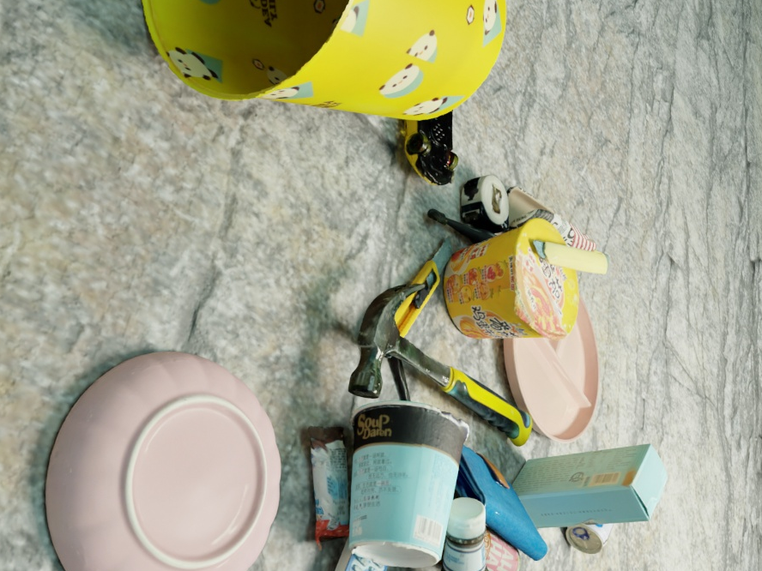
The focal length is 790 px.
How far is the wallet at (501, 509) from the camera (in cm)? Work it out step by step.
Opposite edges: (460, 460), (543, 557)
True size ≈ 13.6 cm
Apparent size = √((543 - 460)² + (557 - 460)²) = 128 px
Depth = focal length × true size / apparent size = 790 × 13.6 / 128 = 83.9 cm
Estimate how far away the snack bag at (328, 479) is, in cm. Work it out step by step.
Opposite edges: (322, 426), (337, 537)
True size ≈ 9.9 cm
Apparent size = √((337 - 322)² + (537 - 426)²) = 112 px
Depth = focal length × true size / apparent size = 790 × 9.9 / 112 = 69.8 cm
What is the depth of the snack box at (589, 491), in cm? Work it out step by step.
Opposite edges: (519, 497), (667, 477)
True size ≈ 17.0 cm
Apparent size = √((667 - 519)² + (497 - 477)²) = 149 px
Depth = focal length × true size / apparent size = 790 × 17.0 / 149 = 90.1 cm
